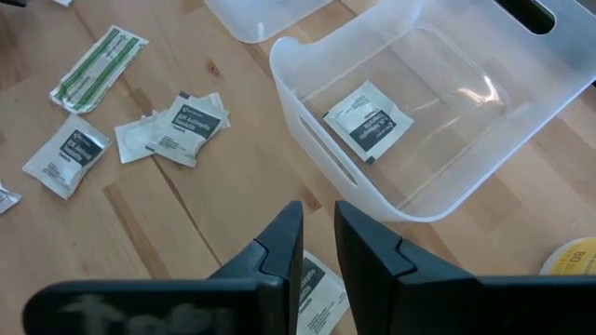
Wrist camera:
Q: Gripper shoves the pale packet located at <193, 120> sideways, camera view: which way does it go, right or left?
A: left
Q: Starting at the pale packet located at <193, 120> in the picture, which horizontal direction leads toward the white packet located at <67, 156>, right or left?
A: left
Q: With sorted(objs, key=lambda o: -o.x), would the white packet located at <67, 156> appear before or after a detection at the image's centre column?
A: after
